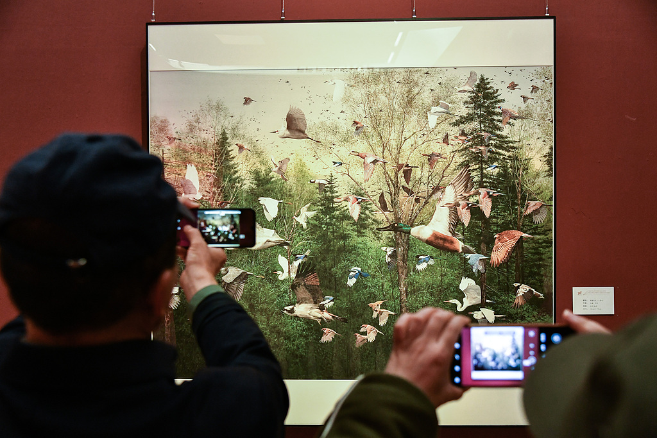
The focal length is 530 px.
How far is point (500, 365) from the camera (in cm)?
67.8
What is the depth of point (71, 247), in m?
0.51
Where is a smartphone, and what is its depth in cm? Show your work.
Position in the image: (501, 353)
Endpoints: (452, 369), (573, 332)
Size in pixels = √((573 - 452)² + (369 - 332)²) = 127 px
Physical size ≈ 16.4 cm
Depth = focal length · physical size / size in pixels = 530 · 16.4 / 127 = 68.4 cm
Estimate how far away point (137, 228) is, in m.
0.53
